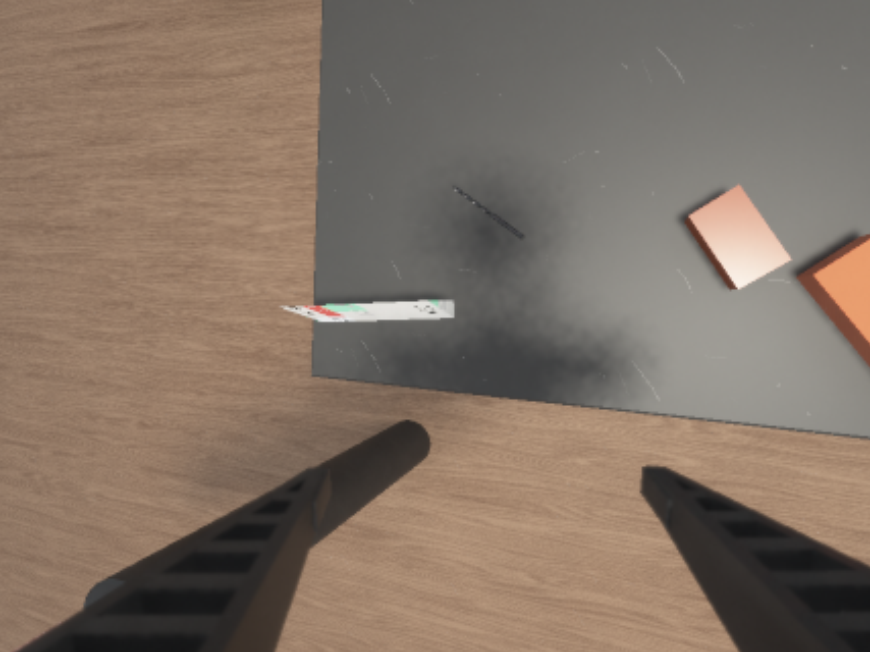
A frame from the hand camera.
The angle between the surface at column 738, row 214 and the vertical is 90°.
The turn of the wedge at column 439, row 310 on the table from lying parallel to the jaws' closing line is 2°.
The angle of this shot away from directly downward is 20°.
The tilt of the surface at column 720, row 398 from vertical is 90°.
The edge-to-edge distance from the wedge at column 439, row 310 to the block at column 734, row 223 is 14.8 cm.
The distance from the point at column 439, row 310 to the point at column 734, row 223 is 17.2 cm.
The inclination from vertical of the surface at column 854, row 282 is 90°.
